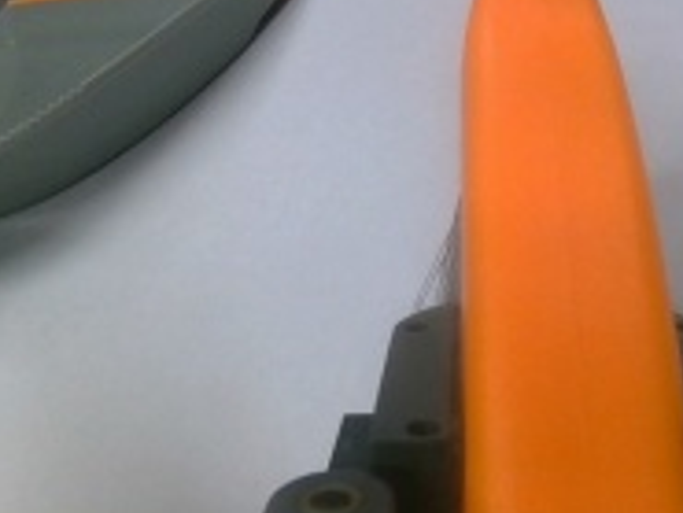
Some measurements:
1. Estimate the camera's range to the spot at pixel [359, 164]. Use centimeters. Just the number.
21.6
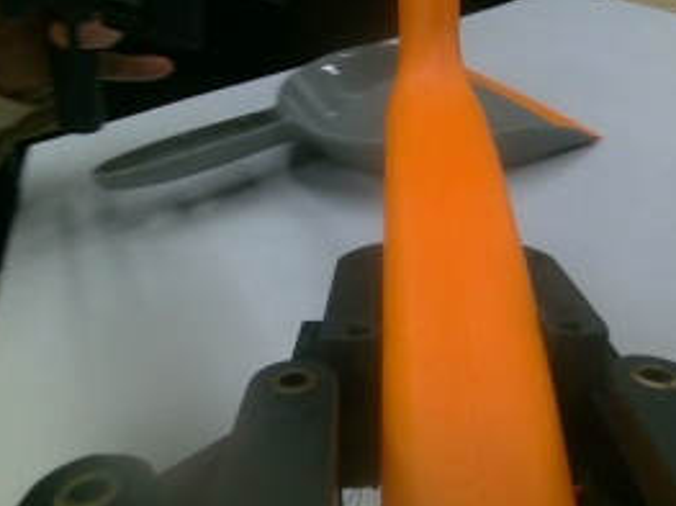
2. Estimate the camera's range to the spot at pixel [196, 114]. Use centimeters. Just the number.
44.9
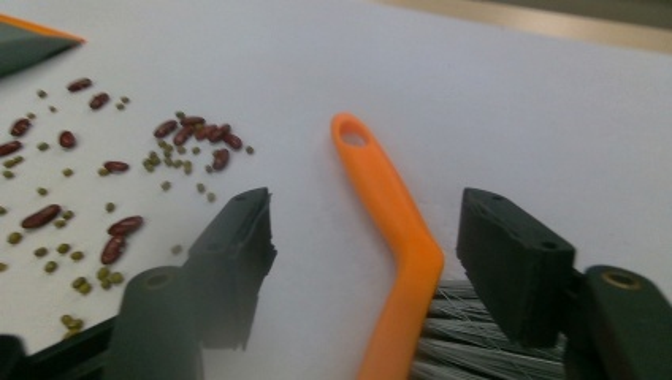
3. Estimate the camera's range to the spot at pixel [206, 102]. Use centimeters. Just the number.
24.3
